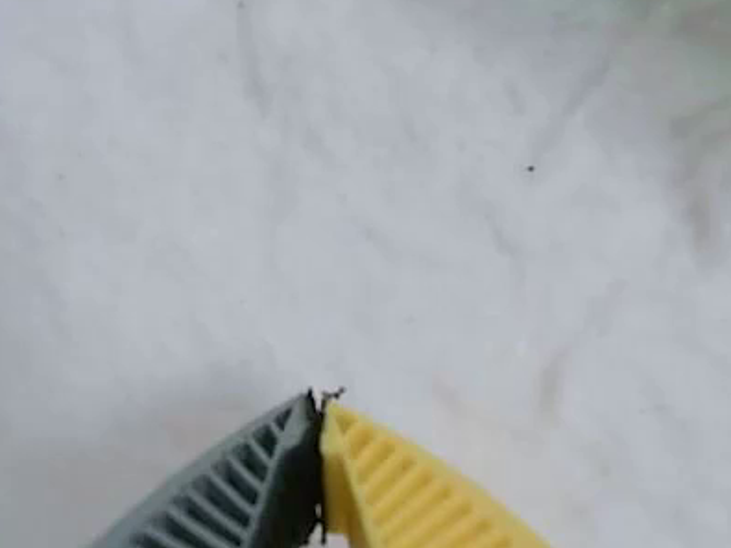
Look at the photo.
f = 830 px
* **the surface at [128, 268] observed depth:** 16.0 centimeters
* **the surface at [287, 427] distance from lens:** 12.3 centimeters
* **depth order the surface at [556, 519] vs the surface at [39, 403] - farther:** the surface at [39, 403]
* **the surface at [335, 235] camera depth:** 15.4 centimeters
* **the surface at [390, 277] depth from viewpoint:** 15.0 centimeters
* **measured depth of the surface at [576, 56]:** 15.2 centimeters
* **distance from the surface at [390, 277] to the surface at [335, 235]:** 1.4 centimeters
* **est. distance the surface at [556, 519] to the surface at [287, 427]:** 4.8 centimeters
